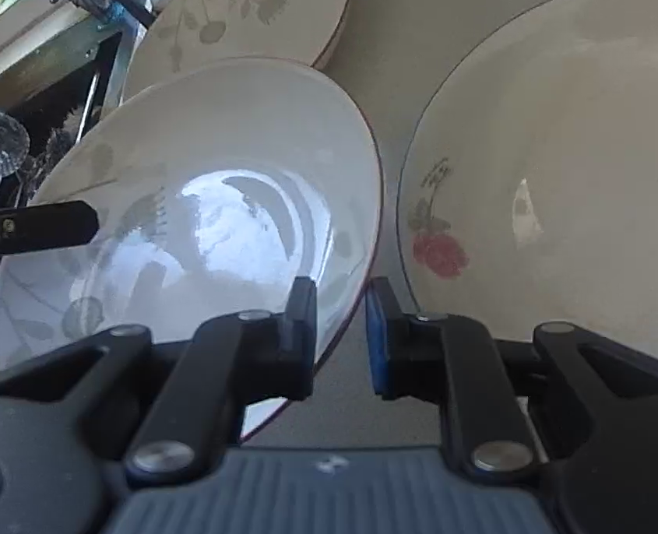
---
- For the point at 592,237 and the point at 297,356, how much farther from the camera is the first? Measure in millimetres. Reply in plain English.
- By about 123 millimeters.
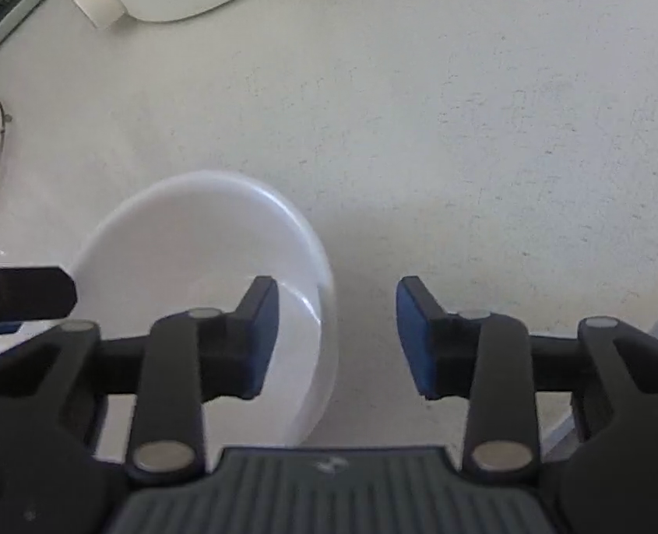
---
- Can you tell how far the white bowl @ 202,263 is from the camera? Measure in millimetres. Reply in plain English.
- About 227 millimeters.
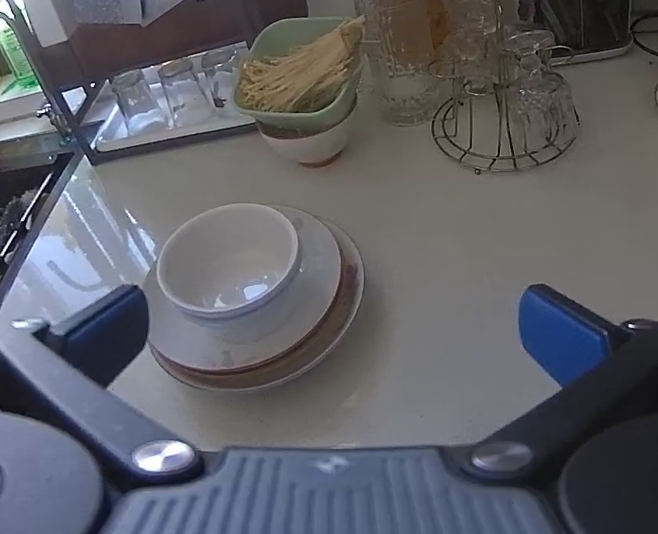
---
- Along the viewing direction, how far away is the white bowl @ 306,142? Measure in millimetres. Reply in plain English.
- Maybe 595 millimeters.
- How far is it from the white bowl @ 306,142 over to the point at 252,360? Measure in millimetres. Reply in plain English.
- Best guess: 261 millimeters.
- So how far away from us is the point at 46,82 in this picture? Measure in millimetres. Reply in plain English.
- Roughly 665 millimeters from the viewpoint.
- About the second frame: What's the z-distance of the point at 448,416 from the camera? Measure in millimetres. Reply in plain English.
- Around 188 millimeters.
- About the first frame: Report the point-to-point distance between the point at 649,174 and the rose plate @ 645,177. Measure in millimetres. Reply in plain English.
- Roughly 2 millimeters.
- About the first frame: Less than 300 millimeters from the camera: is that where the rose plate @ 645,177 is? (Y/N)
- Y
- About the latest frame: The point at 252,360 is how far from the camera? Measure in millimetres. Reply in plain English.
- 433 millimeters, roughly.
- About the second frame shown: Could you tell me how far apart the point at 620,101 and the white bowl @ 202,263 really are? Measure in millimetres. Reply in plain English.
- 178 millimeters or so.
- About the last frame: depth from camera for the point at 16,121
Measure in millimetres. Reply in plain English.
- Approximately 935 millimeters.
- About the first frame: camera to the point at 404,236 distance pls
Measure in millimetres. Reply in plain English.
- The depth is 231 millimeters.
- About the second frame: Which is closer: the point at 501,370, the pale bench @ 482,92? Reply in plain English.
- the point at 501,370
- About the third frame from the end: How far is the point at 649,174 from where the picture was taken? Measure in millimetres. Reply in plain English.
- 216 millimeters.
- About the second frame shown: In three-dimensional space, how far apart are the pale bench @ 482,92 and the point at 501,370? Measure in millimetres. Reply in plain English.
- I'd say 171 millimeters.
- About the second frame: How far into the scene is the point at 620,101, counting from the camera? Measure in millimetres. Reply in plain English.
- About 198 millimeters from the camera.
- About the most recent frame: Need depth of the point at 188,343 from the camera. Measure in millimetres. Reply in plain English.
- It's roughly 469 millimeters from the lens.
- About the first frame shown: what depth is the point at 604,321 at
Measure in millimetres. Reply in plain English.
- It's 207 millimeters away.
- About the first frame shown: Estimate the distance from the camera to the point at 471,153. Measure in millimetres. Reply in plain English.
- 249 millimeters or so.
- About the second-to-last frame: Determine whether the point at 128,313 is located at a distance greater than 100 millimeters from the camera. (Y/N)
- Y
